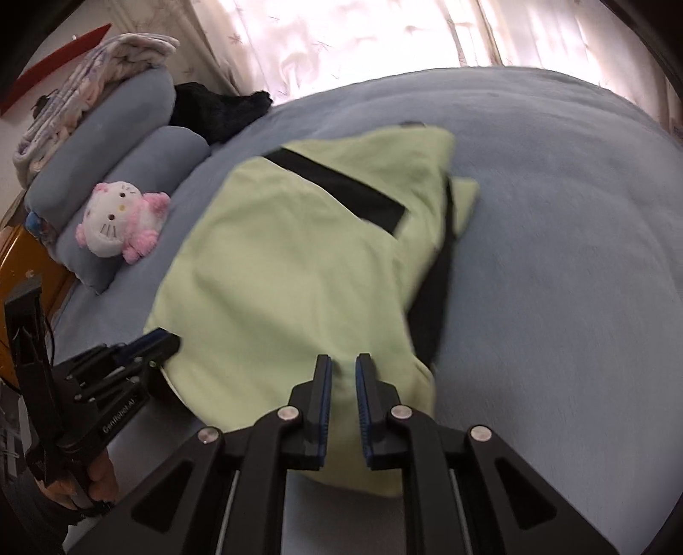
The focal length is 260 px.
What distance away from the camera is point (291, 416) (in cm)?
7.4

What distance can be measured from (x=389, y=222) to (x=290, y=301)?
7.6cm

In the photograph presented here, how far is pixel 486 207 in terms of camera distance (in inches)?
6.64

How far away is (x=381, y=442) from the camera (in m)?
0.067

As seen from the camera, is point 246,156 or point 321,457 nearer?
point 321,457

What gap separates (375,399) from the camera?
0.082 meters

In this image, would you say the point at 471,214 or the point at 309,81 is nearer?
the point at 471,214

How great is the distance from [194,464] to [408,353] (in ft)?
0.311

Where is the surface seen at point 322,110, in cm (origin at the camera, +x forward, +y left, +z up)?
(49.5, 4.3, 42.4)

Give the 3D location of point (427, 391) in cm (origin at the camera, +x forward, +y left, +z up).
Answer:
(10.8, -4.0, -4.5)

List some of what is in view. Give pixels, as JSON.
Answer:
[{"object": "pillows", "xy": [141, 128]}]

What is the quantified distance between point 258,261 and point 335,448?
0.402 feet

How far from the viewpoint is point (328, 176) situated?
0.633 feet

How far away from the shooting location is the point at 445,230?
0.156 m

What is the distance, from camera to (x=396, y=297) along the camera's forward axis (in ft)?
0.410

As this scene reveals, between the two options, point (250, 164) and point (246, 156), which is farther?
point (246, 156)

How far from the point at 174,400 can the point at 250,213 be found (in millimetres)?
171

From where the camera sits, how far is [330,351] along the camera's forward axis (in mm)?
122
